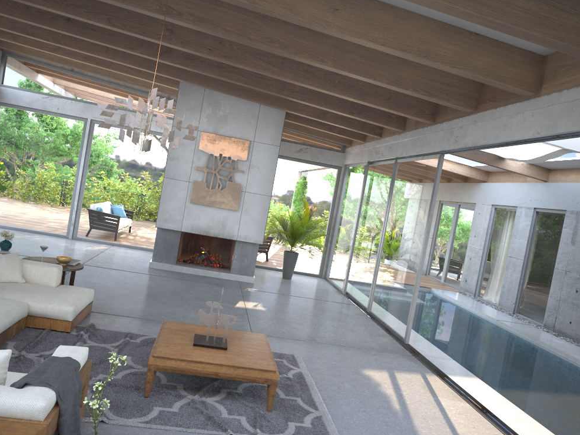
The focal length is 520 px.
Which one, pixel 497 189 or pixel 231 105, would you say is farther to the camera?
pixel 497 189

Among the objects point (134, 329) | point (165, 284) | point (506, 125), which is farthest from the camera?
point (165, 284)

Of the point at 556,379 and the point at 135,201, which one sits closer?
the point at 556,379

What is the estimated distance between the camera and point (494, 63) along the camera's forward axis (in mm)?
4909

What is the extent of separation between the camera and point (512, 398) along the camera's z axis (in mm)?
5974

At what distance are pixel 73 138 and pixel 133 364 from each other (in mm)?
8121

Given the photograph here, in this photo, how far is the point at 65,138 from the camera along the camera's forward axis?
37.6ft

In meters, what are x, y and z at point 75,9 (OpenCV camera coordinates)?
(-2.69, -2.61, 6.56)

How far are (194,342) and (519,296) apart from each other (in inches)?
378

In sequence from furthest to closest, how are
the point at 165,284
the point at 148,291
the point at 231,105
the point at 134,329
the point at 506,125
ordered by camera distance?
1. the point at 231,105
2. the point at 165,284
3. the point at 148,291
4. the point at 134,329
5. the point at 506,125

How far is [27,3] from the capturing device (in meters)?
6.53

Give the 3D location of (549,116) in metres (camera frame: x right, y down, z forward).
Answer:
(2.37, -0.92, 4.77)

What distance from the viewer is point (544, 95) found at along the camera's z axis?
4872 millimetres

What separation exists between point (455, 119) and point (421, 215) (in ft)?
5.12

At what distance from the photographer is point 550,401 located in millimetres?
6120

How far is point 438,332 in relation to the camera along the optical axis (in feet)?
29.2

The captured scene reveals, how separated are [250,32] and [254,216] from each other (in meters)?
4.74

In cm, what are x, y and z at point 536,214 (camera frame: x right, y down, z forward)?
(559, -7, 1184)

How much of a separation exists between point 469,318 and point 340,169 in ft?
14.3

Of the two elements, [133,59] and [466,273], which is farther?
[466,273]

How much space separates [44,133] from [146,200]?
2.60 meters

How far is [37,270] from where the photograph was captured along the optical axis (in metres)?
5.90

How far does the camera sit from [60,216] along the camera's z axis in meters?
11.6
